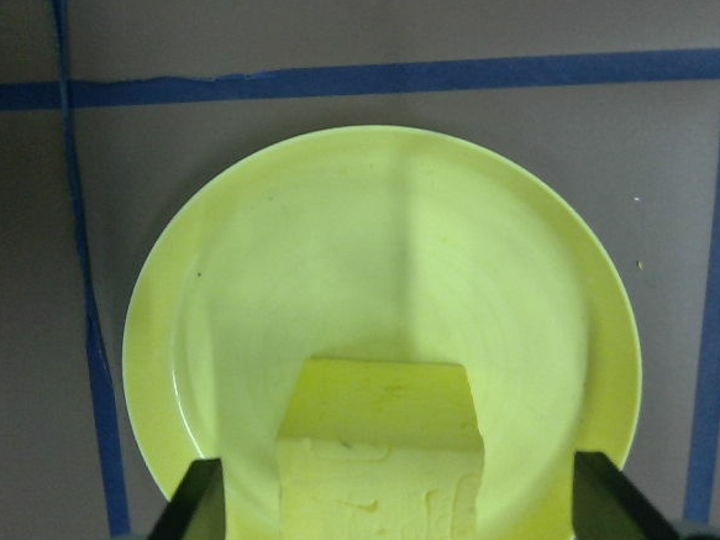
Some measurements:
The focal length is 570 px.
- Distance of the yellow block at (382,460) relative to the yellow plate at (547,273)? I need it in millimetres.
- 97 mm
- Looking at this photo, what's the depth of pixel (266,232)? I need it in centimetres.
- 22.3 cm
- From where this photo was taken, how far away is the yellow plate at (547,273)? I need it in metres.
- 0.219 m
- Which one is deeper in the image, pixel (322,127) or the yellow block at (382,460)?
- pixel (322,127)
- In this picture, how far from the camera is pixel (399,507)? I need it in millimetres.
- 177 mm
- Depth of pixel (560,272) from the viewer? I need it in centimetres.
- 21.8 cm
